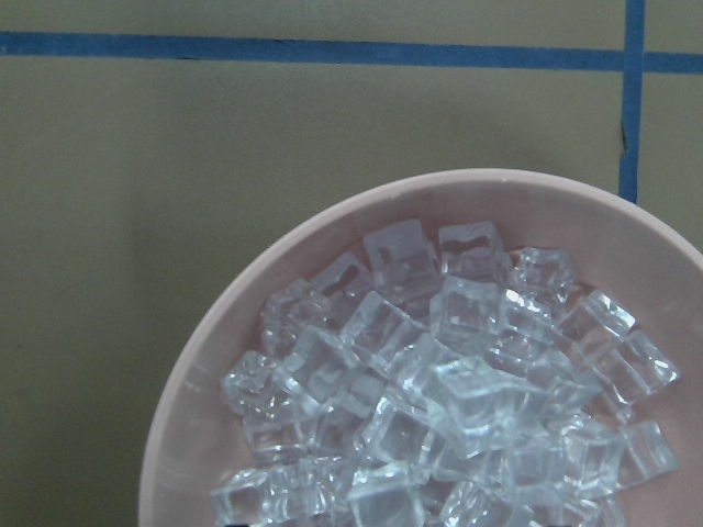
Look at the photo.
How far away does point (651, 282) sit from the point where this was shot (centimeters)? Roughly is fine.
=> ~18 centimeters.
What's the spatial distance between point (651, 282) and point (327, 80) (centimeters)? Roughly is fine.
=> ~16 centimeters.
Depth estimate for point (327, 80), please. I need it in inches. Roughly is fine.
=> ~9 inches.
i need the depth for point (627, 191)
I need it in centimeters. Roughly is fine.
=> ~25 centimeters.
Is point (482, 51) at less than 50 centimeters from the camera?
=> Yes.
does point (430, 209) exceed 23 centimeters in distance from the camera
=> No.
